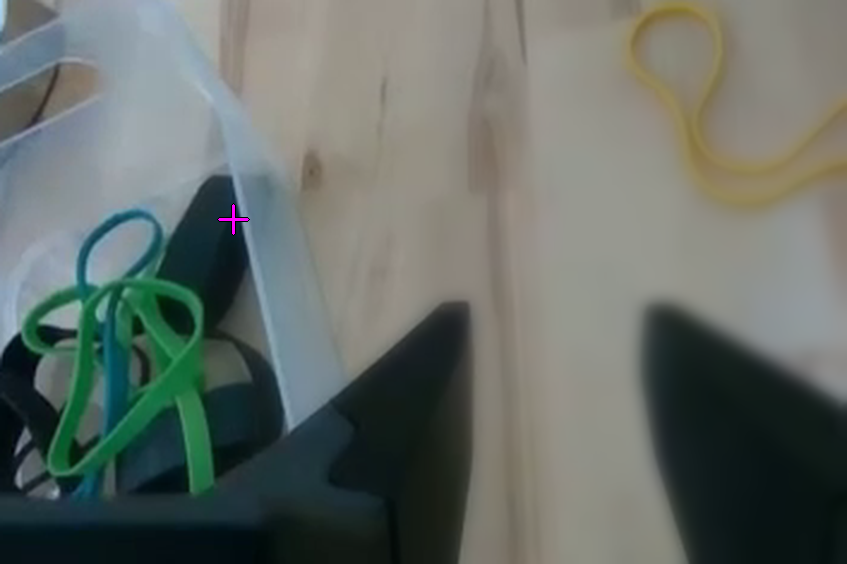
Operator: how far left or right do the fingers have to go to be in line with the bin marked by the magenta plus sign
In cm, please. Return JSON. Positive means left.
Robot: {"left_cm": 9.9}
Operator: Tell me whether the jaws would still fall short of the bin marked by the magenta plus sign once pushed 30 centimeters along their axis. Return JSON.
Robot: {"result": false}
